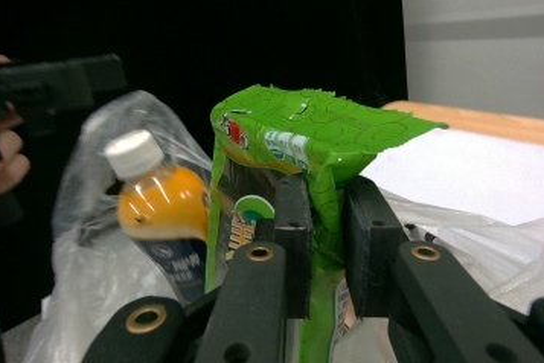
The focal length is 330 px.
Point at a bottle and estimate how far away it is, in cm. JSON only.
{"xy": [162, 206], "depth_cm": 20.8}
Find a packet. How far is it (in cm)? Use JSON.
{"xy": [304, 131], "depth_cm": 10.8}
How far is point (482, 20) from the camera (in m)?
1.223
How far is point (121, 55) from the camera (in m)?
1.020
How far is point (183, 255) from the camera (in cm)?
22.6
